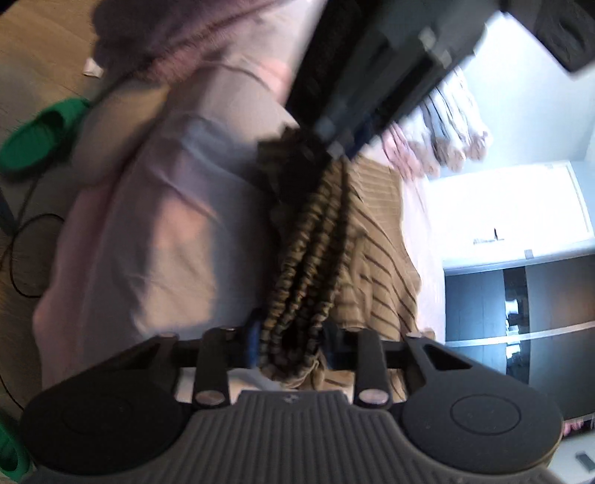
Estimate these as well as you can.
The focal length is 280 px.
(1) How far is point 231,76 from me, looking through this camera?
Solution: 179 mm
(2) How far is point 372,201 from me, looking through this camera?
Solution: 360 mm
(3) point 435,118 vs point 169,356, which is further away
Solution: point 435,118
